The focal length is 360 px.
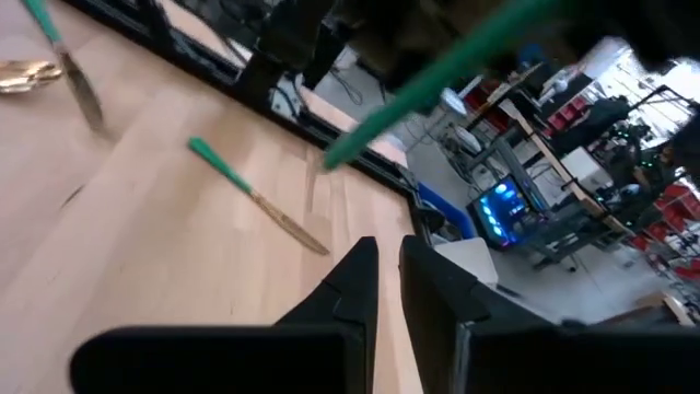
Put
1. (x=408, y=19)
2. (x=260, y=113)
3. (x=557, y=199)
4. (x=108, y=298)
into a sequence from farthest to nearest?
(x=557, y=199) → (x=260, y=113) → (x=108, y=298) → (x=408, y=19)

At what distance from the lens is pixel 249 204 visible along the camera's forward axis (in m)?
0.445

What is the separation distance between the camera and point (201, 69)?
1.758ft

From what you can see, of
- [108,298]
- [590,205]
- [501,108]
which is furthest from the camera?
[501,108]

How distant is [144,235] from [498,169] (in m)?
4.102

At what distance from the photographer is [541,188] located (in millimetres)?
3404

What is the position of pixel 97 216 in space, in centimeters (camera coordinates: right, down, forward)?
(-22.6, 1.8, 31.8)

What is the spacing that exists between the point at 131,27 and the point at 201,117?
0.158 meters

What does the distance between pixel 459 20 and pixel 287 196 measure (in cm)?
38.6

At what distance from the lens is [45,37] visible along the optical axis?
40.7 cm

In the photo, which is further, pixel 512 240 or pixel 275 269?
pixel 512 240

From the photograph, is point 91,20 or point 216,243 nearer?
point 216,243

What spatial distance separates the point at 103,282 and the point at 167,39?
37.3 cm

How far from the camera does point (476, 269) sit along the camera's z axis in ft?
6.343

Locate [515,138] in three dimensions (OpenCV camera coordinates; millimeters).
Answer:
(1817, -633, 3874)

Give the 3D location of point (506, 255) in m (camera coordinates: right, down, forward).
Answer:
(1.465, 0.549, 3.299)

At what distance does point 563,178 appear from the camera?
3.010 metres

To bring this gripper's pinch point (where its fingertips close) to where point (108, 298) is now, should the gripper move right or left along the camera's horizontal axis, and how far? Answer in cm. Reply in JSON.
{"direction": "left", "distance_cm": 20.3}

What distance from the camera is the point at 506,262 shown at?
3206mm

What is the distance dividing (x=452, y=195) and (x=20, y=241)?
324.5 cm

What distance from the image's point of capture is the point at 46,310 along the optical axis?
9.98 inches

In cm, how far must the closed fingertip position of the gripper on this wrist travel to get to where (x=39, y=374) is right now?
26.3

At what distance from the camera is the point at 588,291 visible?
13.614 feet

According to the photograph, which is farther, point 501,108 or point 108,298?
point 501,108

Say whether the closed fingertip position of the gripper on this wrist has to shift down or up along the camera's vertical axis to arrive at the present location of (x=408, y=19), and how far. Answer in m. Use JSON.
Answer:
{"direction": "up", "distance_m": 0.112}

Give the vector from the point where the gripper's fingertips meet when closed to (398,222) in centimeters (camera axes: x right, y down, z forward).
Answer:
(8.0, 2.9, 54.3)

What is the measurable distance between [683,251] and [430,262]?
5.572 m
